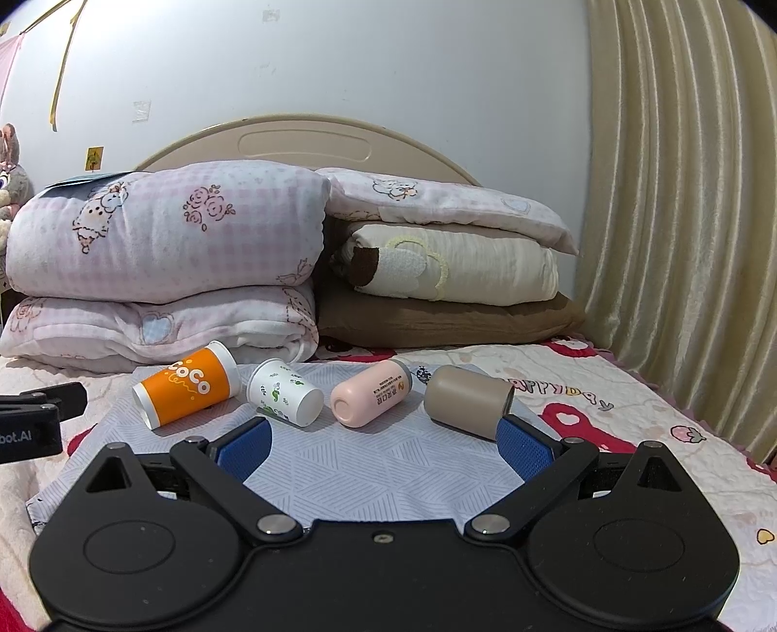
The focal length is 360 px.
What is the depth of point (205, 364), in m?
0.417
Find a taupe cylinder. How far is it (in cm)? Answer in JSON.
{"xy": [465, 400], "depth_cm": 42.7}
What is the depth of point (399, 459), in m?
0.393
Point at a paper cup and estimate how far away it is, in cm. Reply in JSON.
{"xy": [206, 378], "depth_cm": 41.1}
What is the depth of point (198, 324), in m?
0.523
